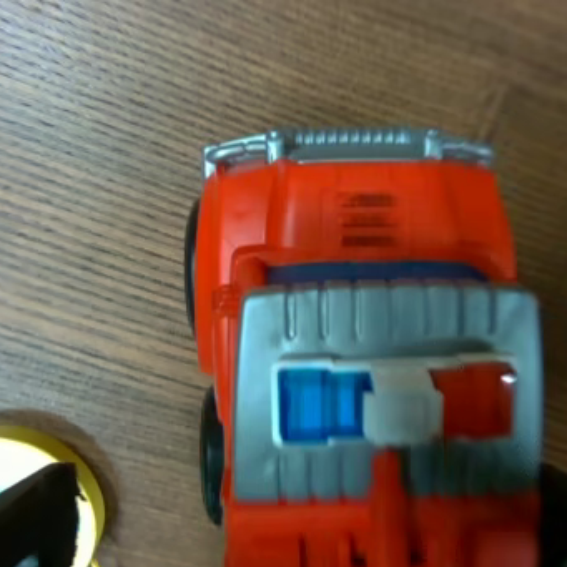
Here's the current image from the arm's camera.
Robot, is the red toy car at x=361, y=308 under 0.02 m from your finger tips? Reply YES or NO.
NO

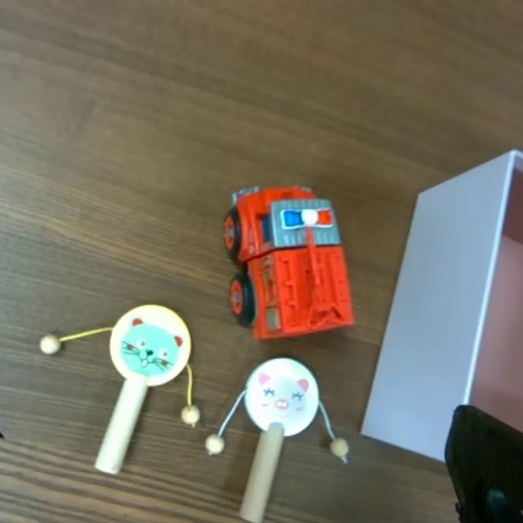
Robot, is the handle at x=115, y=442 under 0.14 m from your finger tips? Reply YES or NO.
NO

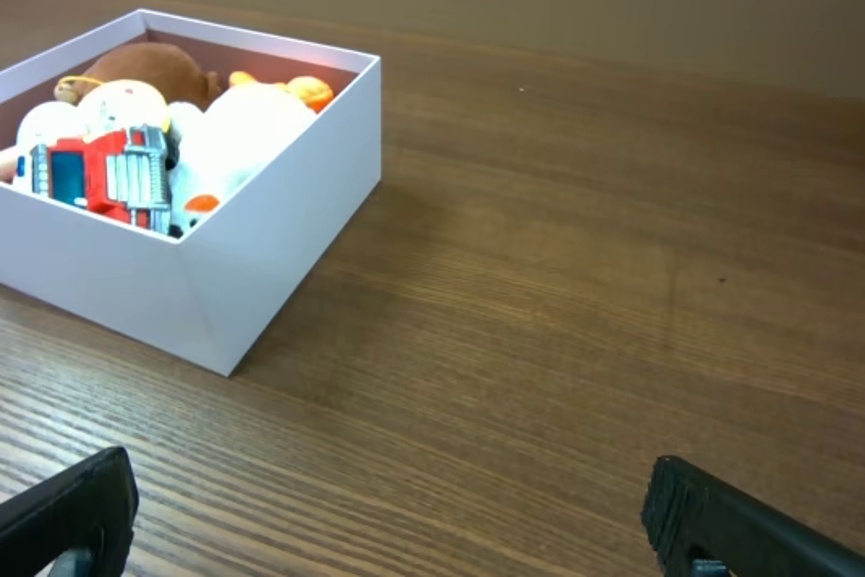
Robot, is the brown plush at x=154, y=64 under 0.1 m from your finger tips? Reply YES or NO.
NO

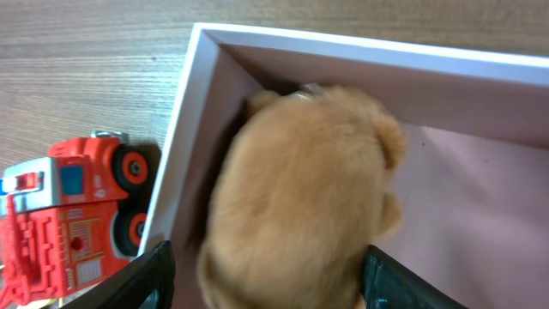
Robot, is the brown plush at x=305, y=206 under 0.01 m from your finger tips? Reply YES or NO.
NO

